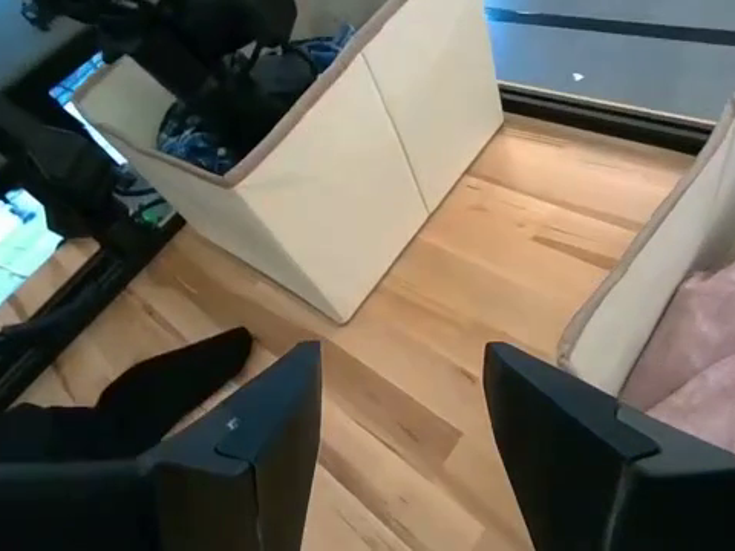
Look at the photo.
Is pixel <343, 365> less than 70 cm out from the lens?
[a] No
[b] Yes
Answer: b
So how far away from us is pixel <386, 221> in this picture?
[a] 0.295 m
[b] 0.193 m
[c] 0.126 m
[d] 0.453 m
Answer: d
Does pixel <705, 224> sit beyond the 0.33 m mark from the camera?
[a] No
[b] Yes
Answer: a
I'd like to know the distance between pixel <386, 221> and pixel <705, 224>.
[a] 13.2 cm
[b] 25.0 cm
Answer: b
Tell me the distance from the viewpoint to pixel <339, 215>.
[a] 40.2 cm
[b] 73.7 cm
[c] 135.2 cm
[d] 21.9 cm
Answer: a
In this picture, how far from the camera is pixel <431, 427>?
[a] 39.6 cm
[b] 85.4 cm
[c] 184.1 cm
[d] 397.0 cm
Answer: a
